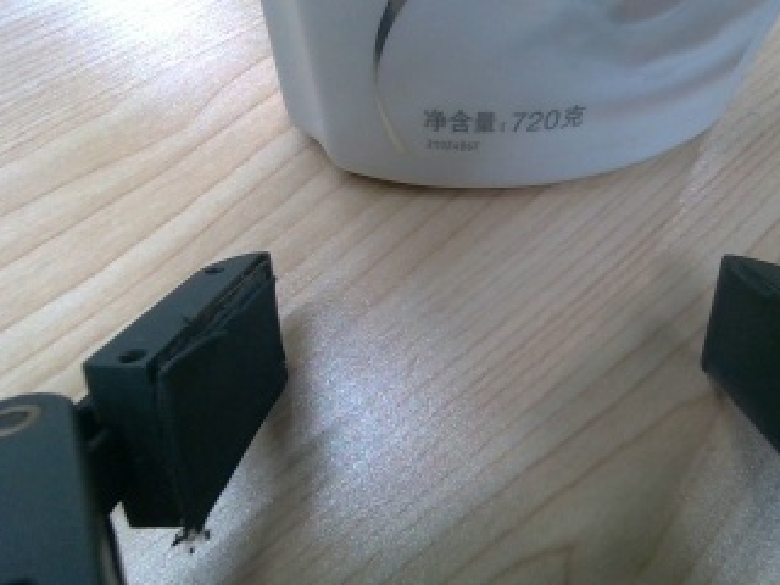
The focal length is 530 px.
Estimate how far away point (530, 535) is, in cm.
9.0
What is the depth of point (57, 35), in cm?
13.5
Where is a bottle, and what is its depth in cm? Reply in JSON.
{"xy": [447, 91], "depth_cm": 9.0}
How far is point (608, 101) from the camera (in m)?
0.096
